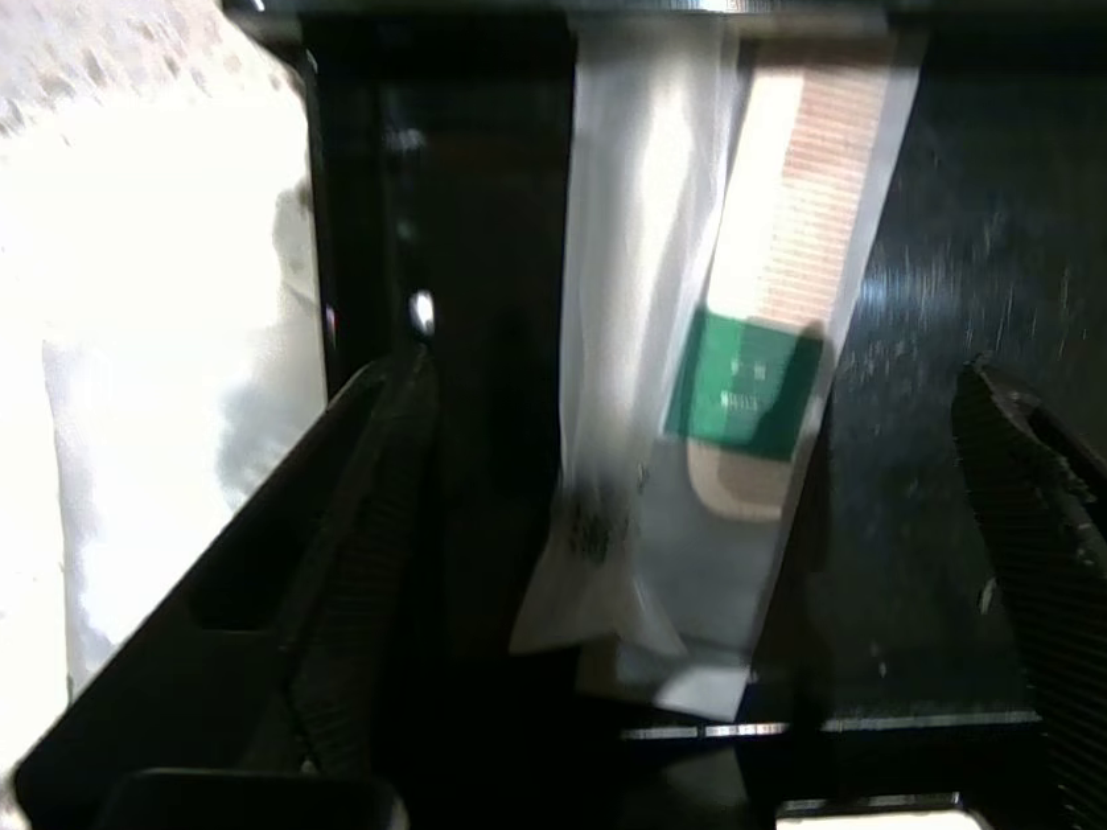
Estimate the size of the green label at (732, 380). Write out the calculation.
Physical size ≈ 3.0 cm
Edges: (681, 367), (807, 401)
Size in pixels = sqrt((807 - 681)^2 + (401 - 367)^2) = 131 px
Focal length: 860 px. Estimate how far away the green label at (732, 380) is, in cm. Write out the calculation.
Depth = focal length * physical size / size in pixels = 860 * 3.0 / 131 = 19.7 cm
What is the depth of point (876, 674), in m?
0.20
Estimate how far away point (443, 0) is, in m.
0.14
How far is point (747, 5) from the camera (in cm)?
14.1
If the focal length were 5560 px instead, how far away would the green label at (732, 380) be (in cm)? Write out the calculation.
Depth = focal length * physical size / size in pixels = 5560 * 3.0 / 131 = 127.3 cm
